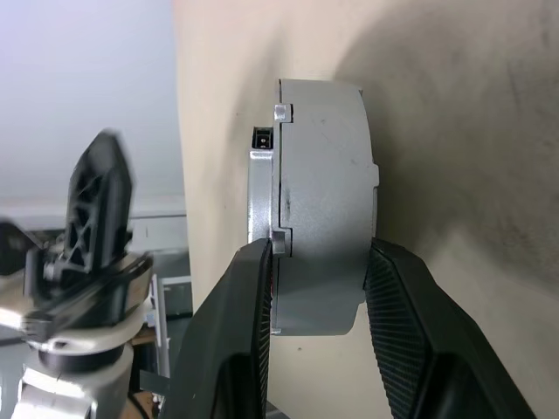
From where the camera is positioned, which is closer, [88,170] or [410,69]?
[410,69]

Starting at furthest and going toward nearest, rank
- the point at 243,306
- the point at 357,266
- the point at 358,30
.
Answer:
the point at 358,30 → the point at 357,266 → the point at 243,306

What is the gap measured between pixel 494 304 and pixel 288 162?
0.224 feet

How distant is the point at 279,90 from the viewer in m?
0.102

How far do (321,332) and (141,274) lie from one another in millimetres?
133

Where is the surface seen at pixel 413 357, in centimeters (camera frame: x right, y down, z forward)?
(2.6, 2.8, 6.4)

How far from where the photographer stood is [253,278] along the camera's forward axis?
2.83 inches

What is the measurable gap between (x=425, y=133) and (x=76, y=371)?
9.06 inches

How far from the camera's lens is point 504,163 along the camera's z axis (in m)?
0.087

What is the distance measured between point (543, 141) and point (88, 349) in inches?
8.97

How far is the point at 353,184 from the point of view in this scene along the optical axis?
0.088m

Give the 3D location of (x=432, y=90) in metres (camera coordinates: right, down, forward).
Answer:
(0.048, -0.037, 0.104)

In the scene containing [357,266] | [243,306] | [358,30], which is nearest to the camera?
[243,306]

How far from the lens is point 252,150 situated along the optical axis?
0.319 ft

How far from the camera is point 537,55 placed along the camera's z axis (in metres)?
0.078

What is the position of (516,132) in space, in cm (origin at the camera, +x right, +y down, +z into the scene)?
(5.9, -1.9, 8.4)

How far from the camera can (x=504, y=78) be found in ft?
0.278

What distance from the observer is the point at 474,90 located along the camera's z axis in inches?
3.62

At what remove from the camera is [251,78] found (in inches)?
10.31

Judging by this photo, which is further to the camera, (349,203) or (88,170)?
(88,170)

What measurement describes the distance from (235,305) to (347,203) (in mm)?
39
